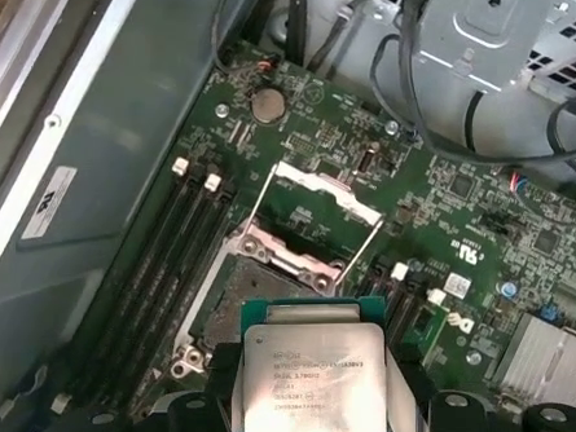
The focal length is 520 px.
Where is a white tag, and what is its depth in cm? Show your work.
Location: (48, 199)
Opposite edges: (31, 238), (68, 167)
Apparent span = √((68 − 31)² + (238 − 167)²) = 80 px
True span ≈ 3.0 cm
Depth = focal length × true span / apparent span = 520 × 3.0 / 80 = 19.5 cm
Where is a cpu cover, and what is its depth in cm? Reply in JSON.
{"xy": [329, 189], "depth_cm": 30.1}
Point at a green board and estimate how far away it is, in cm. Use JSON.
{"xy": [497, 237], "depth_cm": 29.8}
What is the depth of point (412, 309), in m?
0.288
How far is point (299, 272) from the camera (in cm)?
29.1
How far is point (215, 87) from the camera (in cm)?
30.7
